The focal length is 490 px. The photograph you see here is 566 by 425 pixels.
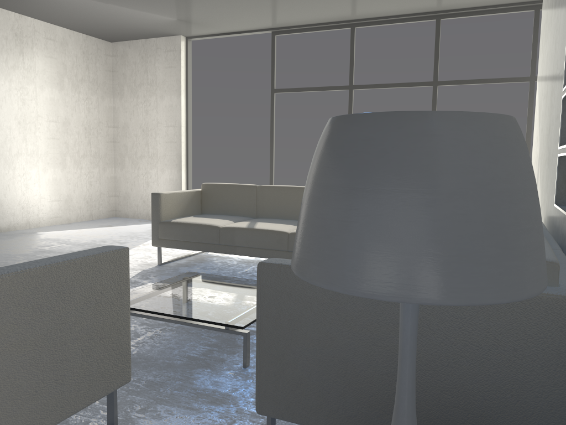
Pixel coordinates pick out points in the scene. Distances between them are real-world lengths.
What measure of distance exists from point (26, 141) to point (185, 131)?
195 centimetres

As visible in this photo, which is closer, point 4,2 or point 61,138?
point 4,2

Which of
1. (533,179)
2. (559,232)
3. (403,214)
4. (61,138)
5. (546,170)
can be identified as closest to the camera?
(403,214)

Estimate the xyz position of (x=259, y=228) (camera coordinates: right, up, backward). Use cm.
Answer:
(-17, -12, -361)

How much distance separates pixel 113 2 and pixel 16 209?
263cm

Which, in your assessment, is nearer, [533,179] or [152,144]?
[533,179]

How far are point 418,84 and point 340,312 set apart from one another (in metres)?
4.75

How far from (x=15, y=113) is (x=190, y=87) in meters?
2.18

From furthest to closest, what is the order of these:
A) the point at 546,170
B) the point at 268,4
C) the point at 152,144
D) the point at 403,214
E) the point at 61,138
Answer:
the point at 152,144 > the point at 61,138 > the point at 268,4 > the point at 546,170 > the point at 403,214

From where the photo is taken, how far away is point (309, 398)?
4.30 ft

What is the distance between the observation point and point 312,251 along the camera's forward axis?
2.05 ft

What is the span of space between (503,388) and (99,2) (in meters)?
5.43

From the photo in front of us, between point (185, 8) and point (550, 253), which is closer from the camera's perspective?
point (550, 253)

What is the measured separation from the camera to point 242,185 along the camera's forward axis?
431 centimetres

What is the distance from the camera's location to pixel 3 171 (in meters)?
5.58

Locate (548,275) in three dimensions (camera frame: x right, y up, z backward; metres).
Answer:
(0.61, -0.15, -1.13)

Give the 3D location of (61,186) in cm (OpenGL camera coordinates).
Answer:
(-287, 34, -633)

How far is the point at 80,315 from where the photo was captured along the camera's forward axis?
1.36 m

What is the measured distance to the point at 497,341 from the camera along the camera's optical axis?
111 centimetres

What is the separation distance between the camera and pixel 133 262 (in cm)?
410

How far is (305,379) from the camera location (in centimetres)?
131

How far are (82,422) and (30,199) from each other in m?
5.01

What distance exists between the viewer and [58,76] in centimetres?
619
